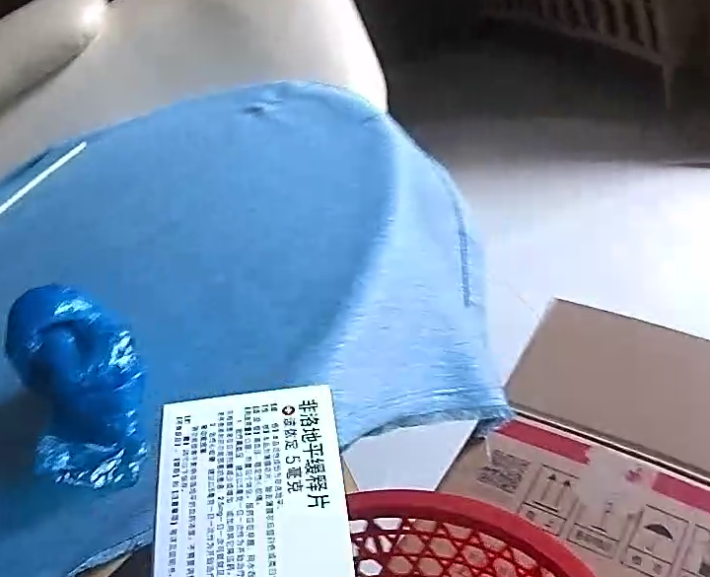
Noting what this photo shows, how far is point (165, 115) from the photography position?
79.7 centimetres

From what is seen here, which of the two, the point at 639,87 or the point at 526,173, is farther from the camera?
the point at 639,87

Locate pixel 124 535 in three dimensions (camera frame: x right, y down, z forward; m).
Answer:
(-0.100, 0.105, 0.233)

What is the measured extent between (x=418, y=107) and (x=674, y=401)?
193.0 cm

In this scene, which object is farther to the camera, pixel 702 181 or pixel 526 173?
pixel 526 173

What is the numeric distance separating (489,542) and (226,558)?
0.170 meters

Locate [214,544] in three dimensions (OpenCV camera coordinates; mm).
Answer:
(-30, 55, 120)

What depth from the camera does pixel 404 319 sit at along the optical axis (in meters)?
0.333

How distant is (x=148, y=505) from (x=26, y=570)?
7.3 centimetres

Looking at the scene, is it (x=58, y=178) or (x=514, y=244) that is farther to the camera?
(x=514, y=244)

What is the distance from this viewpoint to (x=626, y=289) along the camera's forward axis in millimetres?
1155

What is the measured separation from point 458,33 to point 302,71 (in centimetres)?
198.3

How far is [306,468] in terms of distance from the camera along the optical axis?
0.135 metres

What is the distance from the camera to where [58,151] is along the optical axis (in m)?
0.868

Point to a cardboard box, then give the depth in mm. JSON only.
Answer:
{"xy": [639, 445], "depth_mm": 398}

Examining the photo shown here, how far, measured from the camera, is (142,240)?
474mm

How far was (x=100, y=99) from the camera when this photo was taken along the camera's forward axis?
0.877m

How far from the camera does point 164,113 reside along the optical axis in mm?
811
